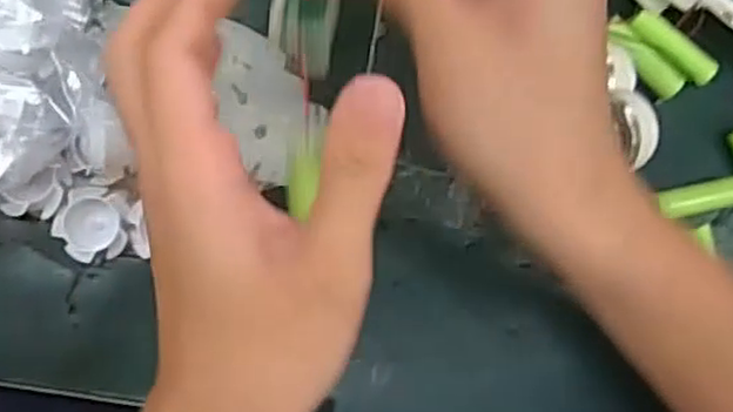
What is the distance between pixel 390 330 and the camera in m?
0.38

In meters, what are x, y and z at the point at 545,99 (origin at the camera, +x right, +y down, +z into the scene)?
(0.054, -0.033, 0.244)

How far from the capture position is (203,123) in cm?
22.4

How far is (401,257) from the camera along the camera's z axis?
384 millimetres

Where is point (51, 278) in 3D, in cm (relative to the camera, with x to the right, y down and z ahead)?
(-14.4, 3.3, 35.2)

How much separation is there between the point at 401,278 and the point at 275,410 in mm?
163

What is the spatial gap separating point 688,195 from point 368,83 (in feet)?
0.80

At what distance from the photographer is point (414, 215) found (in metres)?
0.39

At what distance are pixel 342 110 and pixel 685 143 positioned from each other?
10.02 inches

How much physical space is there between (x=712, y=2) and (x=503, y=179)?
20.8cm

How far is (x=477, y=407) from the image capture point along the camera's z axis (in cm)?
39.3

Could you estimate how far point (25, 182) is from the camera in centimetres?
33.4

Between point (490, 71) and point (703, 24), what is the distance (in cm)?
22.3

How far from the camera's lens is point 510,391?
395mm

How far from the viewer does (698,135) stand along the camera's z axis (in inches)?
16.33

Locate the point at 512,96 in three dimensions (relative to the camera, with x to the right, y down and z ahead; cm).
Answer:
(4.4, -3.4, 24.4)

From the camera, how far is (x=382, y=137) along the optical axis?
225 millimetres
